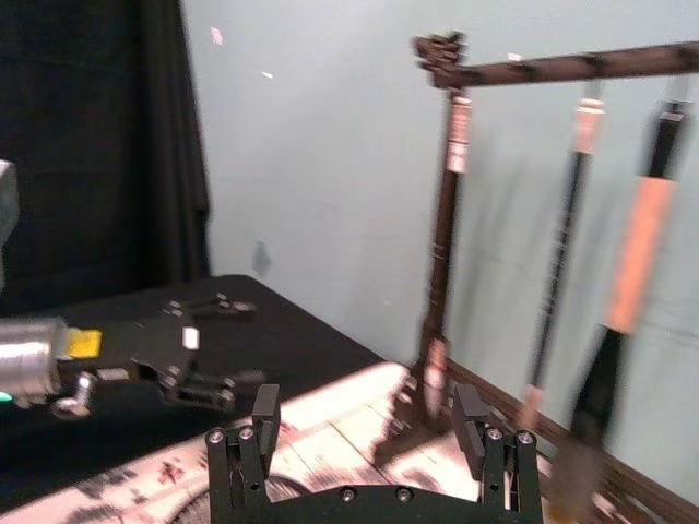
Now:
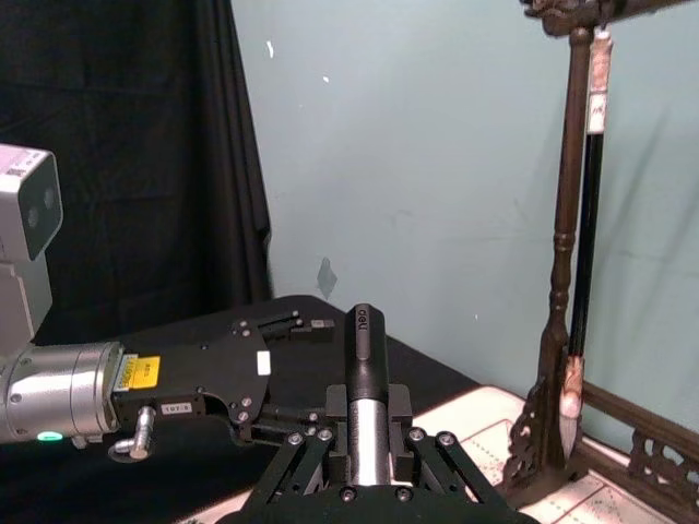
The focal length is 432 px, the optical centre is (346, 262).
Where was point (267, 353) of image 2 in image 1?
[194, 330]
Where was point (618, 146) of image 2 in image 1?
[495, 173]
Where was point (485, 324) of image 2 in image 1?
[393, 311]
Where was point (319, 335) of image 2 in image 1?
[243, 317]
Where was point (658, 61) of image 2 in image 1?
[524, 111]
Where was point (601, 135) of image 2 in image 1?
[462, 174]
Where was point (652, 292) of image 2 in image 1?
[513, 291]
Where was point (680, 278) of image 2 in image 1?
[531, 282]
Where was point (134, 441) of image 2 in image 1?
[76, 401]
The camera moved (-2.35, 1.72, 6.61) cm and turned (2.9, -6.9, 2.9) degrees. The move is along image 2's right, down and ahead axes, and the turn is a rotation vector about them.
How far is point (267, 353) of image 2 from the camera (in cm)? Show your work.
In image 1: (194, 330)
Lens distortion: small
Without the rotation = (194, 330) rotated by (-2.9, 6.9, -2.9) degrees = (253, 356)
Parallax in x = 253 − 267 = -14 px
Pixels from centre = 253 − 346 = -93 px
Depth = (focal length × move right − pixels from centre × move ahead) / parallax = (432 × (-2.35) − (-93) × 6.61) / (-14) = (-1015.2 − (-614.73)) / (-14) = -400.47 / (-14) = 28.6 cm
